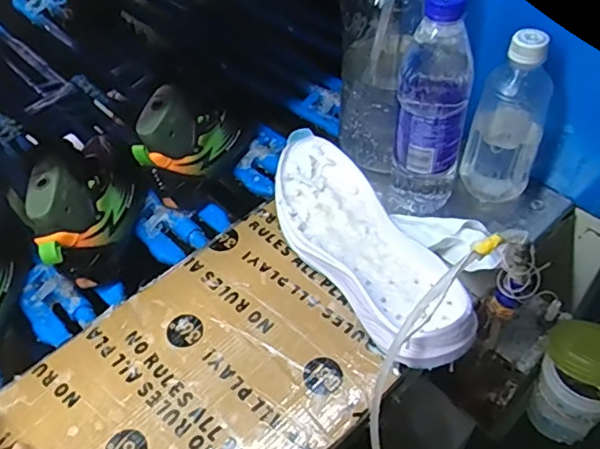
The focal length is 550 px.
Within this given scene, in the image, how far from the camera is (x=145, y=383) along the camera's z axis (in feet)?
1.578

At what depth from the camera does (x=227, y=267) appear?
55.6cm

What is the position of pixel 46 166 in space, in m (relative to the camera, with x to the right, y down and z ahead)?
(-0.251, -0.058, 0.548)

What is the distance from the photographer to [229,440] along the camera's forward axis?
445 mm

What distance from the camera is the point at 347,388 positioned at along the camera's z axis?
1.527ft

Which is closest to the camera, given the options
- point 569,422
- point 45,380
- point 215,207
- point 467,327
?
point 467,327

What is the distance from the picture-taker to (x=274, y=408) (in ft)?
1.510

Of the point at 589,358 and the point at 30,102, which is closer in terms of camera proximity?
the point at 589,358

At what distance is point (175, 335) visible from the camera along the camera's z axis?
50.9 centimetres

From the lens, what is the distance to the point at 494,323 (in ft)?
1.807

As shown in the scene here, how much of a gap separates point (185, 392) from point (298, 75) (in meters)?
0.572

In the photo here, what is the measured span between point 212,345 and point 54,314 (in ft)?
0.681

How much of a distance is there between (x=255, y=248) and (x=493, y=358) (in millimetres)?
266

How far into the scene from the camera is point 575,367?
50.1 centimetres

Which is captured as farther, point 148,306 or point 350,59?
point 350,59

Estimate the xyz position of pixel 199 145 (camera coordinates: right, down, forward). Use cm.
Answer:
(-11.6, -9.2, 64.0)

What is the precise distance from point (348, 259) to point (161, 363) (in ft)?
0.645

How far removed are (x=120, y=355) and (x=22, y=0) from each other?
2.921ft

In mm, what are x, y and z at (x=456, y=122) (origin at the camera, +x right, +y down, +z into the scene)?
(141, -92, 499)

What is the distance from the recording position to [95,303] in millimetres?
591

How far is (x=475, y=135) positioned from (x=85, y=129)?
562mm

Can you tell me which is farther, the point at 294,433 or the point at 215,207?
the point at 215,207

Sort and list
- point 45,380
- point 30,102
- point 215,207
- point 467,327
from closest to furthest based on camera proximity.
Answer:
point 467,327 → point 45,380 → point 215,207 → point 30,102
